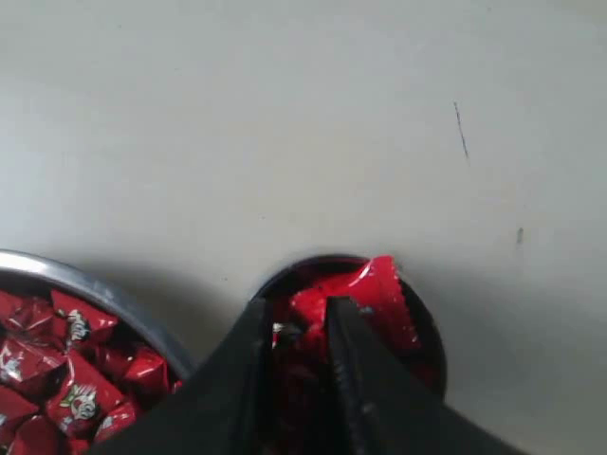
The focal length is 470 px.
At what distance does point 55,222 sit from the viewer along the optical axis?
0.735 feet

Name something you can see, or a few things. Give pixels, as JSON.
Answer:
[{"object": "red candy", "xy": [302, 336]}]

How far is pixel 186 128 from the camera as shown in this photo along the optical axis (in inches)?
9.03

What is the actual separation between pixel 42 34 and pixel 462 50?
0.21 metres

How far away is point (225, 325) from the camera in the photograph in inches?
8.59

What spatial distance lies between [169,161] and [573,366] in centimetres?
21.2

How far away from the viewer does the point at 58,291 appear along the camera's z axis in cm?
19.2

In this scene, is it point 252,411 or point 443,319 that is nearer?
point 252,411

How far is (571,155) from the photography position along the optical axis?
227mm

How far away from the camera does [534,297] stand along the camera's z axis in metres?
0.22

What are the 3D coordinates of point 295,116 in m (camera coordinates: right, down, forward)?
(-0.003, -0.045, 0.230)

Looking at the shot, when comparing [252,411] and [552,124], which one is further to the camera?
[552,124]

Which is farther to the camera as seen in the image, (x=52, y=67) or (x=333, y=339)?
(x=52, y=67)

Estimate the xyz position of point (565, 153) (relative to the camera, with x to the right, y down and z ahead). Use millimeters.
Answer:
(127, -26, 228)

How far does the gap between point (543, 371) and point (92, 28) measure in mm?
271

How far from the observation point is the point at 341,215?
0.735 feet

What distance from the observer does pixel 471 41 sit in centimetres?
23.4

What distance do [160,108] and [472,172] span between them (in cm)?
15.5
